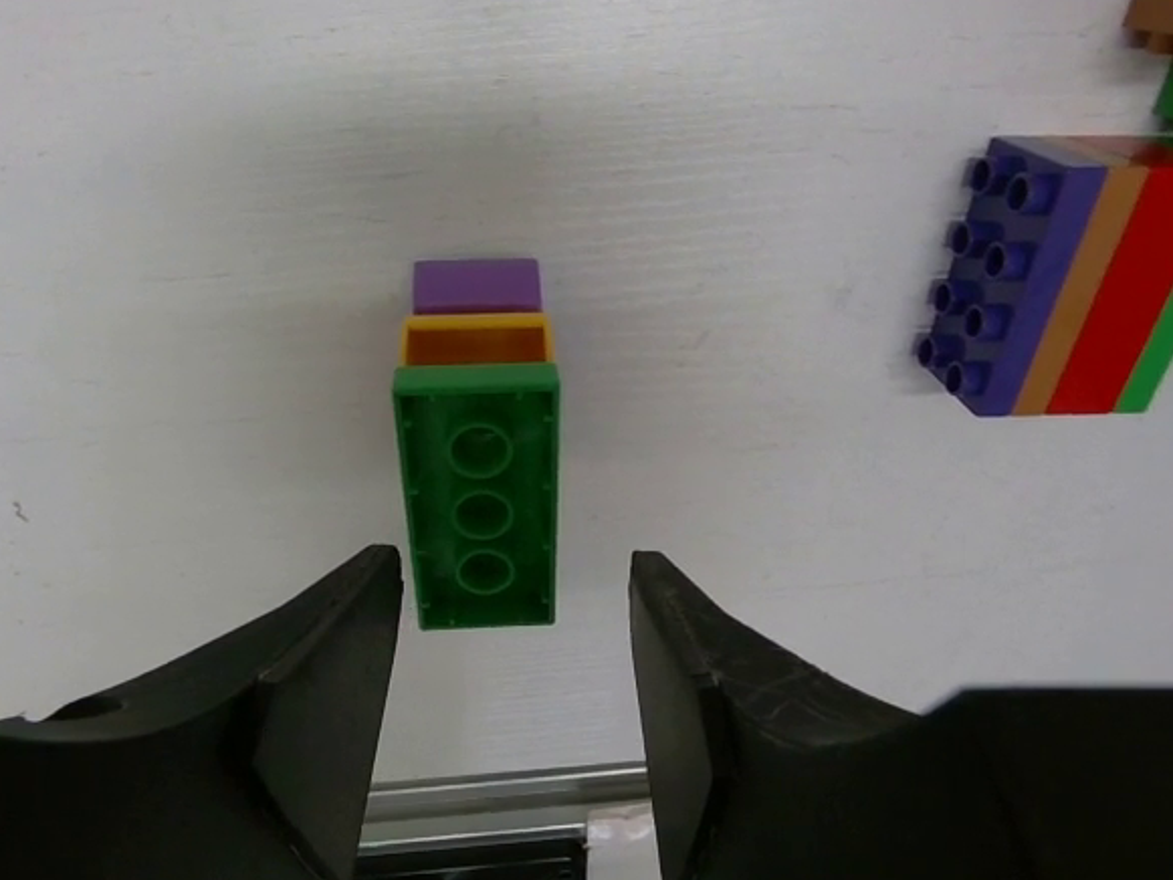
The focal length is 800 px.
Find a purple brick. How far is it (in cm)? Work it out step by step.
Location: (471, 283)
Endpoints: (414, 287), (539, 284)
Size in pixels = √((539 - 414)² + (287 - 284)²) = 125 px
True size ≈ 3.1 cm
Depth = focal length × true size / size in pixels = 800 × 3.1 / 125 = 19.8 cm
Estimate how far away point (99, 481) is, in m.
0.24
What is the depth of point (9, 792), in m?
0.05
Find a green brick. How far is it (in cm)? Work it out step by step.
Location: (477, 424)
Endpoints: (405, 498), (556, 494)
Size in pixels = √((556 - 405)² + (498 - 494)²) = 151 px
True size ≈ 3.1 cm
Depth = focal length × true size / size in pixels = 800 × 3.1 / 151 = 16.4 cm
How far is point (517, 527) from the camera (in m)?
0.17
